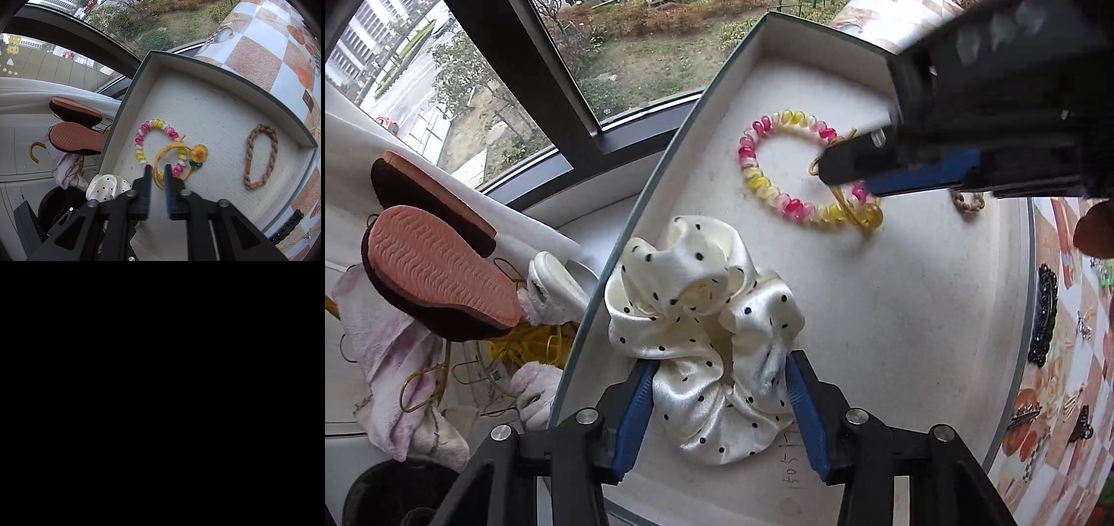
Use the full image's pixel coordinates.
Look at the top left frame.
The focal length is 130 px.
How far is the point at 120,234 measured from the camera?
0.038m

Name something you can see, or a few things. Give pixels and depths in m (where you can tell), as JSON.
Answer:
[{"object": "checkered bench", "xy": [262, 48]}, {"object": "tray", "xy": [237, 78], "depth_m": 0.087}, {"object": "bead bracelet", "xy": [158, 145]}, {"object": "yellow tie", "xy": [168, 161]}]

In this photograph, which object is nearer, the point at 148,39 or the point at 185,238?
the point at 185,238

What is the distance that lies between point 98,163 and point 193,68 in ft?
0.559

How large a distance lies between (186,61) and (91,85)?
137.43 inches

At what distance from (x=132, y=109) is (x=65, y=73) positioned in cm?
362.9

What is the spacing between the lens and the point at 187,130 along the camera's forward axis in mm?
136

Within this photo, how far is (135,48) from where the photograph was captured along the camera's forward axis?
1.903 m

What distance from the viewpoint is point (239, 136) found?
0.110 metres

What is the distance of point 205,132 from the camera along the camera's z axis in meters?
0.127

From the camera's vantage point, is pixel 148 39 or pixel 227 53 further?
pixel 148 39

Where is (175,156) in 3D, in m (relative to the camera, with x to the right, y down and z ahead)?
(0.017, 0.029, 0.137)

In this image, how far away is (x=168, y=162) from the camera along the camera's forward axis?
0.461ft

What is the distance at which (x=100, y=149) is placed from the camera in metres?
0.418

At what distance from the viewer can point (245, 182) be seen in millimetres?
99

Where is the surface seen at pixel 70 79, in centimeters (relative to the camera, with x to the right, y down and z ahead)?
(-232.6, -138.9, 248.6)

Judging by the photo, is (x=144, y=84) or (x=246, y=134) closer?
(x=246, y=134)

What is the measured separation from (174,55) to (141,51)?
6.920 ft
